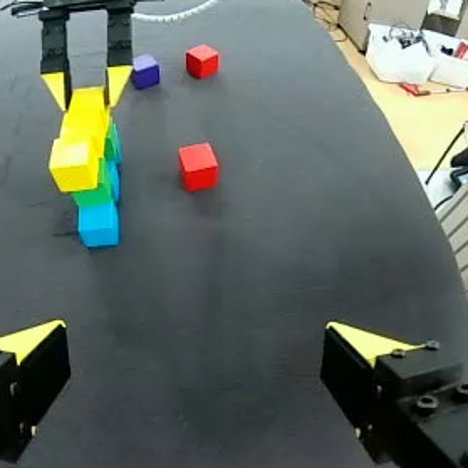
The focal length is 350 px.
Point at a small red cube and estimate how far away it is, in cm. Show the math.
Pixel: (198, 158)
Edge pixels: (195, 144), (203, 189)
Span in the image = √((203 - 195)² + (189 - 144)²) = 46 px
Physical span ≈ 4.3 cm
Distance from the camera = focal length · physical span / span in the image = 350 · 4.3 / 46 = 32.7 cm
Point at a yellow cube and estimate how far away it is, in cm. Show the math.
Pixel: (74, 161)
Edge pixels: (74, 138), (74, 190)
Span in the image = 190 - 138 = 52 px
Physical span ≈ 4.0 cm
Distance from the camera = focal length · physical span / span in the image = 350 · 4.0 / 52 = 26.9 cm
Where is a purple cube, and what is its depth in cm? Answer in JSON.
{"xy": [146, 69], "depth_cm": 41.3}
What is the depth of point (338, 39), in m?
1.978
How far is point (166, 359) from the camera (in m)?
0.255
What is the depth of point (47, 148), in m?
0.378
